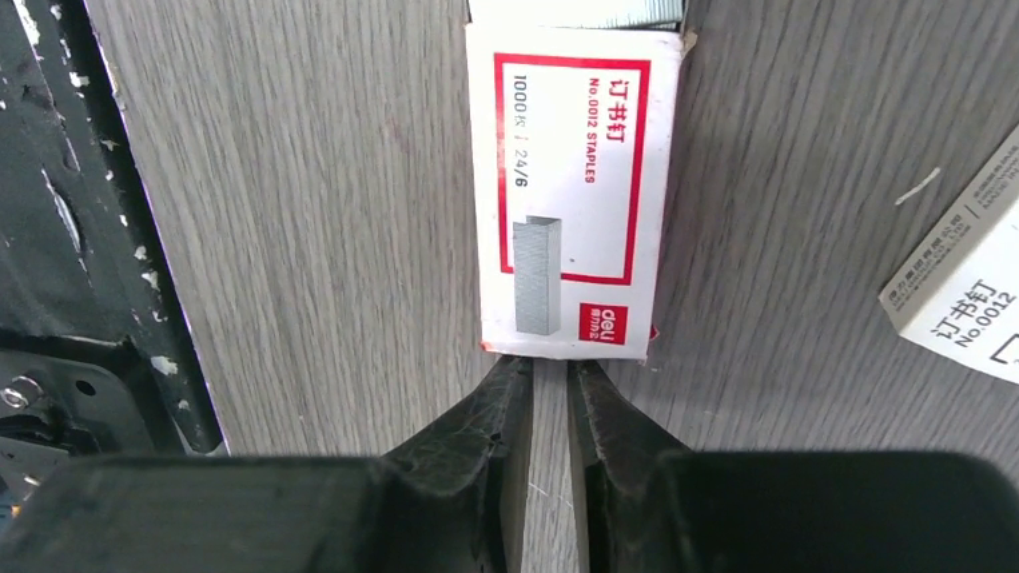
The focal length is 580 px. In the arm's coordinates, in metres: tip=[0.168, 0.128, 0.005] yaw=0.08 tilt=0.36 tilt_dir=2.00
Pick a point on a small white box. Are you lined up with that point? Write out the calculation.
Small white box: pixel (1008, 286)
Where the gripper would land: (548, 358)
Gap right in the image ≈ 0.086 m
Gap up in the image ≈ 0.040 m
Image right, in the arm's axes = (cos(yaw), sin(yaw)) = (cos(0.08), sin(0.08)) = (0.997, 0.080)
Image up, in the arm's axes = (-sin(yaw), cos(yaw)) = (-0.080, 0.997)
Move = gap right × image right + gap up × image up = 0.086 × (0.997, 0.080) + 0.040 × (-0.080, 0.997) = (0.083, 0.047) m
Target = tip + move = (0.168, 0.128) + (0.083, 0.047) = (0.251, 0.175) m
Distance to move = √(0.083² + 0.047²) = 0.095 m
Lined up (within 0.02 m)? 0.095 ≥ 0.02, so no
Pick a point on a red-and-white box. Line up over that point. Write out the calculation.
Red-and-white box: pixel (572, 88)
Where the gripper would land: (548, 358)
Gap right in the image ≈ 0.007 m
Gap up in the image ≈ 0.071 m
Image right, in the arm's axes = (cos(yaw), sin(yaw)) = (cos(0.08), sin(0.08)) = (0.997, 0.080)
Image up, in the arm's axes = (-sin(yaw), cos(yaw)) = (-0.080, 0.997)
Move = gap right × image right + gap up × image up = 0.007 × (0.997, 0.080) + 0.071 × (-0.080, 0.997) = (0.001, 0.071) m
Target = tip + move = (0.168, 0.128) + (0.001, 0.071) = (0.169, 0.199) m
Distance to move = √(0.001² + 0.071²) = 0.071 m
Lined up already (within 0.02 m)? 0.071 ≥ 0.02, so no
